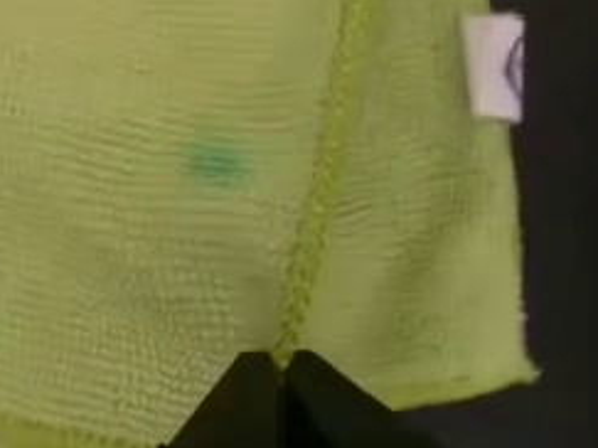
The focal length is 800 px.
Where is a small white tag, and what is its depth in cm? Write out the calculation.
Pixel: (493, 62)
Edge pixels: (493, 13), (493, 119)
Size in pixels = 119 − 13 = 106 px
Real size ≈ 2.2 cm
Distance = focal length × real size ÷ size in pixels = 800 × 2.2 ÷ 106 = 16.6 cm
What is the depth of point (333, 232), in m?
0.151
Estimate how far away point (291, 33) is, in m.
0.150
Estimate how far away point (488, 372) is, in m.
0.165
